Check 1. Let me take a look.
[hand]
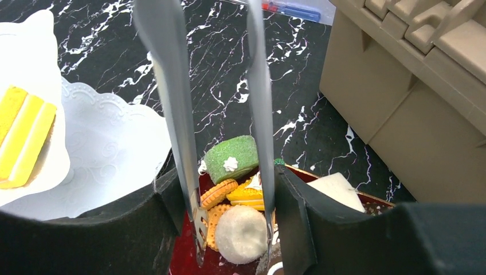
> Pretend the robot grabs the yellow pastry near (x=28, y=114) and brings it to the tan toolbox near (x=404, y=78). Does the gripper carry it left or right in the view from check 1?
right
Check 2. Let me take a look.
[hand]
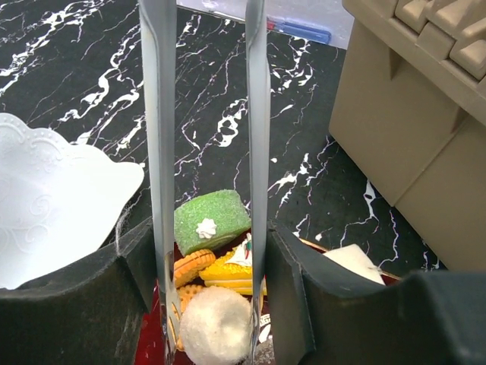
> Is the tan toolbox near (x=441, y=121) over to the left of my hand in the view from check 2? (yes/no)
no
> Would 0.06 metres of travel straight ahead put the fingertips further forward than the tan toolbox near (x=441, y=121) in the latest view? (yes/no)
no
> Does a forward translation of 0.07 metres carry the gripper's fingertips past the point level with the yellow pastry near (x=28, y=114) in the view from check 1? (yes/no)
yes
